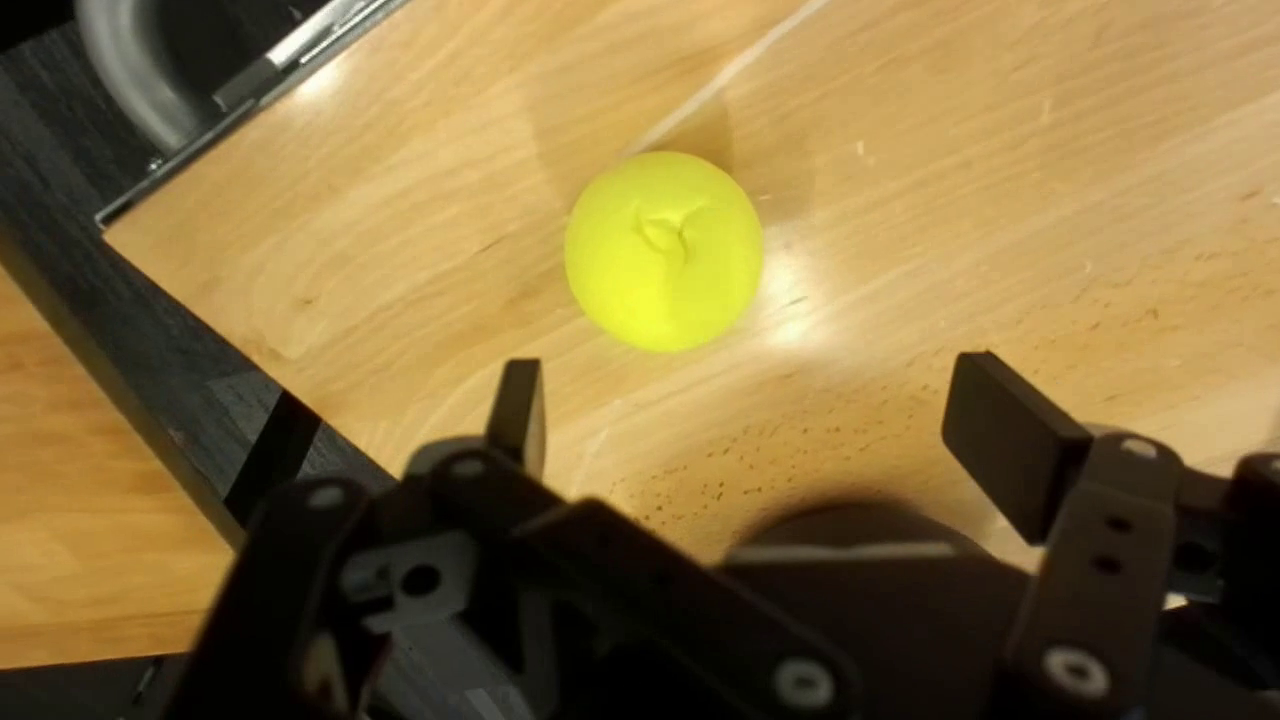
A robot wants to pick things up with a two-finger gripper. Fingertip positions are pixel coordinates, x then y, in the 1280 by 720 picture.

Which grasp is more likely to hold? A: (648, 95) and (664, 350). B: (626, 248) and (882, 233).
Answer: A

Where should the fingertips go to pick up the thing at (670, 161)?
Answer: [[536, 238], [793, 229]]

